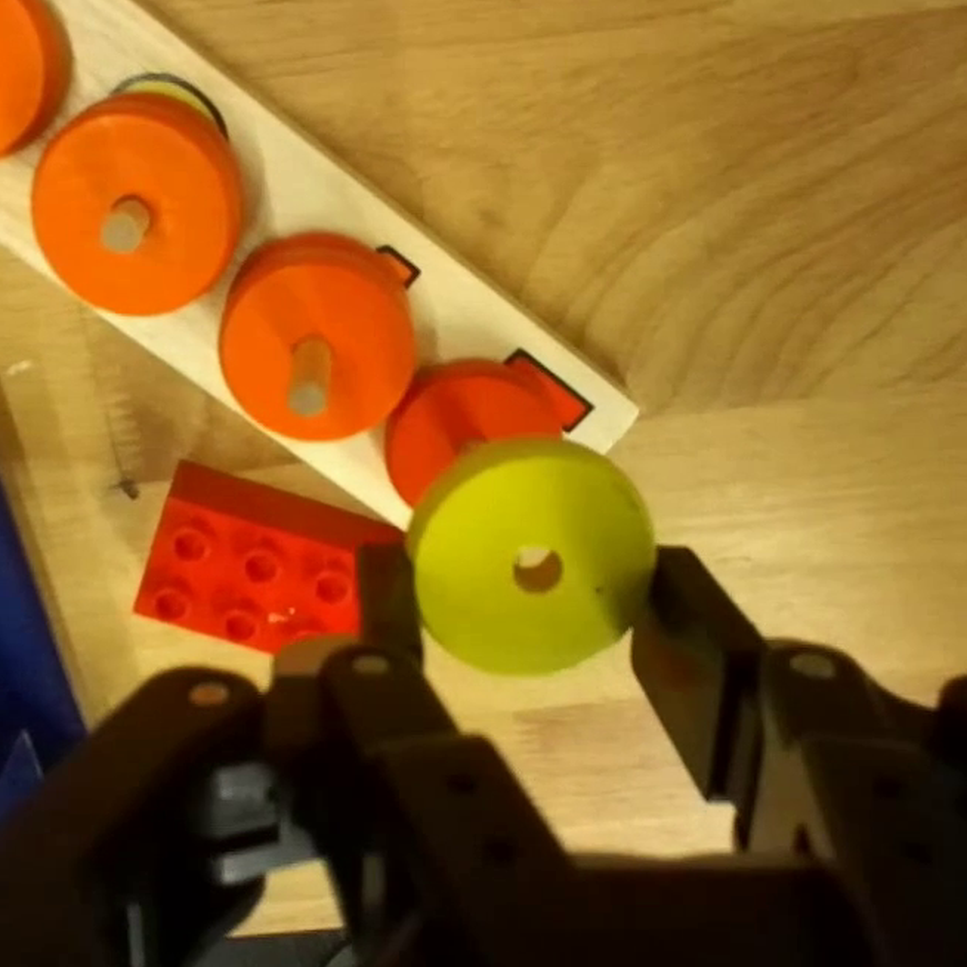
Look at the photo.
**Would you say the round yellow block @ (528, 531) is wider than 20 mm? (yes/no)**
yes

